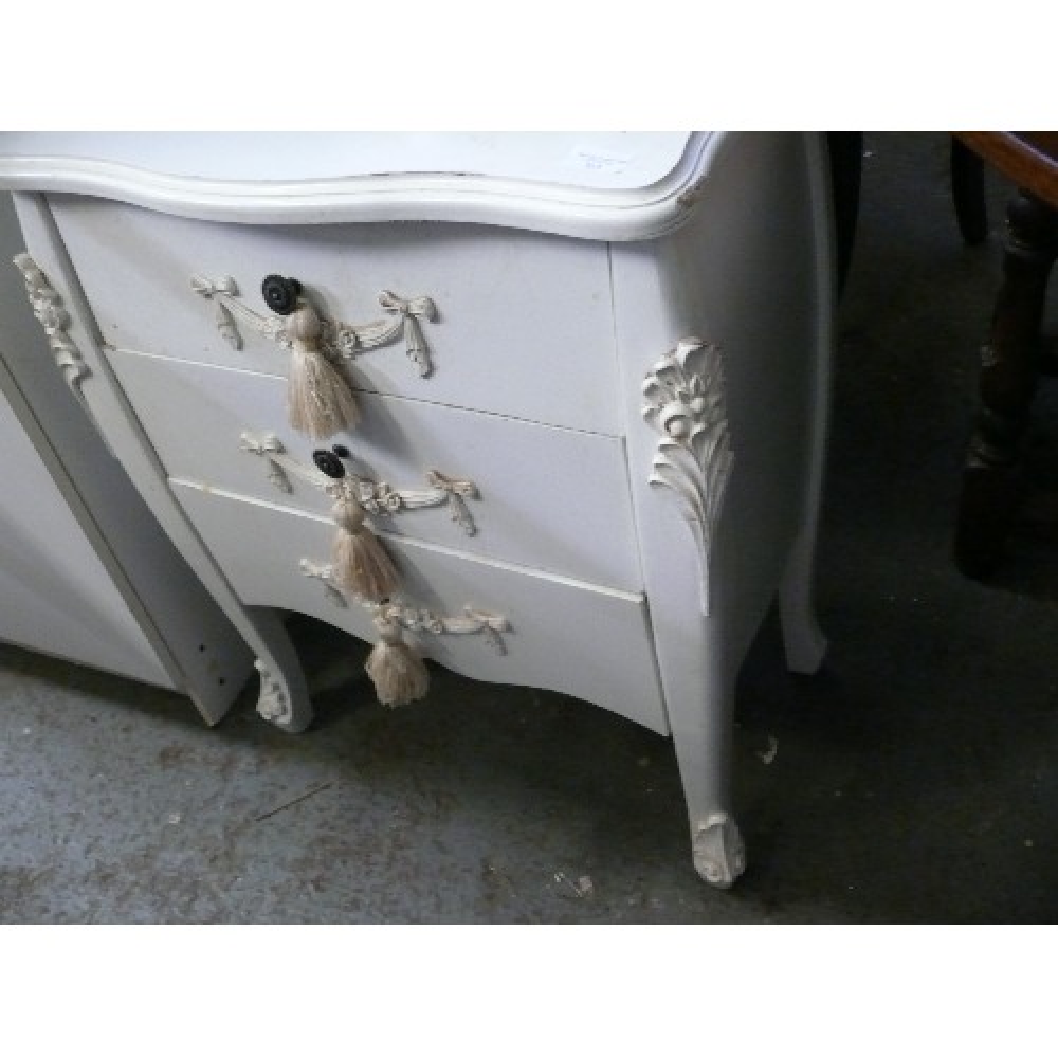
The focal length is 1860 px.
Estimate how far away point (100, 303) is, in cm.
155.0
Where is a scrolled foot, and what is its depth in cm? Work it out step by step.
Position in the image: (718, 851)
Endpoints: (716, 813), (722, 887)
Apparent size = √((722 − 716)² + (887 − 813)²) = 74 px
Physical size ≈ 7.3 cm
Depth = focal length × physical size ÷ apparent size = 1860 × 7.3 ÷ 74 = 183.5 cm
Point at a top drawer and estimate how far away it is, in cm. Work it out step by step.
Position in the image: (464, 271)
Endpoints: (70, 254), (612, 343)
Apparent size = √((612 − 70)² + (343 − 254)²) = 549 px
Physical size ≈ 41.1 cm
Depth = focal length × physical size ÷ apparent size = 1860 × 41.1 ÷ 549 = 139.2 cm
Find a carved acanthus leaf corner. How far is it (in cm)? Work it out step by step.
Position in the image: (692, 439)
Endpoints: (684, 339), (707, 614)
Apparent size = √((707 − 684)² + (614 − 339)²) = 276 px
Physical size ≈ 20.3 cm
Depth = focal length × physical size ÷ apparent size = 1860 × 20.3 ÷ 276 = 136.8 cm
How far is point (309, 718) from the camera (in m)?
2.118
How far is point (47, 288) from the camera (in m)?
1.554
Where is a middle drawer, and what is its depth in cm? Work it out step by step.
Position in the image: (403, 449)
Endpoints: (123, 386), (631, 521)
Apparent size = √((631 − 123)² + (521 − 386)²) = 526 px
Physical size ≈ 43.0 cm
Depth = focal length × physical size ÷ apparent size = 1860 × 43.0 ÷ 526 = 152.1 cm
